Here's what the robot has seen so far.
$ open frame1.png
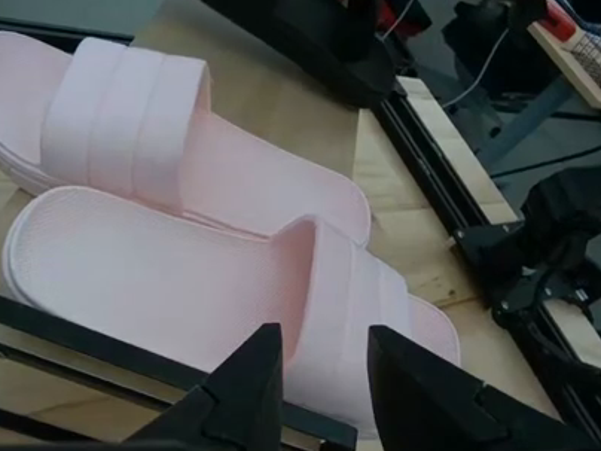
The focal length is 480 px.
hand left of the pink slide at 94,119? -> No
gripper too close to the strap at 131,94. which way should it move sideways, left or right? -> Right
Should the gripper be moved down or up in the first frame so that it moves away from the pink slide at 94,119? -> Down
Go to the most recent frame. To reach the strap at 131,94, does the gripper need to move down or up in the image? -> Up
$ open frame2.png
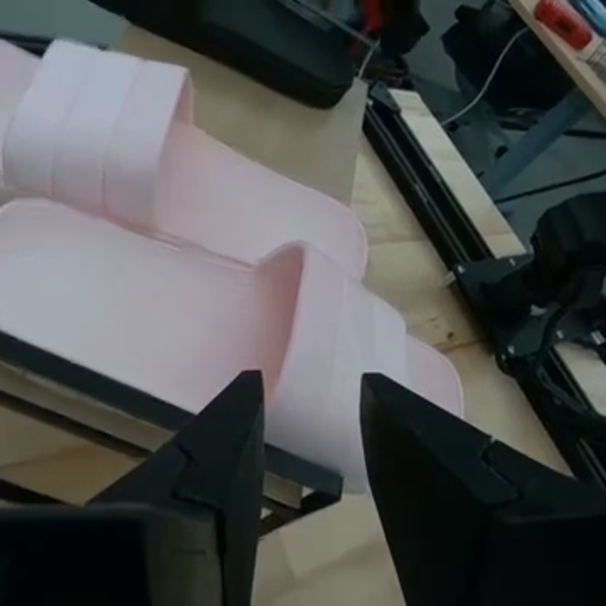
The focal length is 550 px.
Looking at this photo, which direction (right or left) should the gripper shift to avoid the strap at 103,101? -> Right
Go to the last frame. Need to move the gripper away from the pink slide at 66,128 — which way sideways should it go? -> Right
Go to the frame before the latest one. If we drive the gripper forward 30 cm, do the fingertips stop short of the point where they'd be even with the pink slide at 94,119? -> No
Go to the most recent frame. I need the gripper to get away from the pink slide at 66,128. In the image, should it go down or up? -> Down
